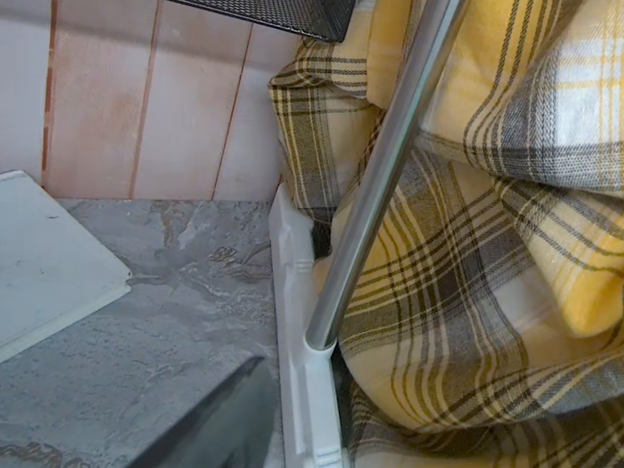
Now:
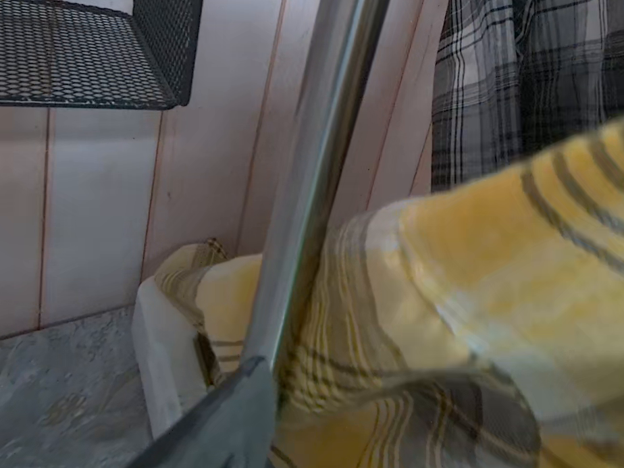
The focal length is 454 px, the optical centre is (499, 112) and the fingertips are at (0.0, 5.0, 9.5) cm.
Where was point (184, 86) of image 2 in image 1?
[343, 28]
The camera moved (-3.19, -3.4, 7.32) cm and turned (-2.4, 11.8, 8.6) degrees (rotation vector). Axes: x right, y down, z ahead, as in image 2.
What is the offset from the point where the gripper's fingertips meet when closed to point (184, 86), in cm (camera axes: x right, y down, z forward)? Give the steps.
In image 1: (343, 28)
Lens distortion: small, but non-square pixels can throw off triangulation
Depth ≈ 21.4 cm
Right of the camera = (x − centre x) × depth / focal length = (184 − 499) × 21.4 / 454 = -14.8 cm
Down from the camera = (y − centre y) × depth / focal length = (86 − 112) × 21.4 / 454 = -1.2 cm
Offset = (right, down, depth) − fingertips = (-14.8, -1.2, 21.4) − (0.0, 5.0, 9.5) = (-14.8, -6.2, 11.9) cm
Would closing now pinch that exact spot? no
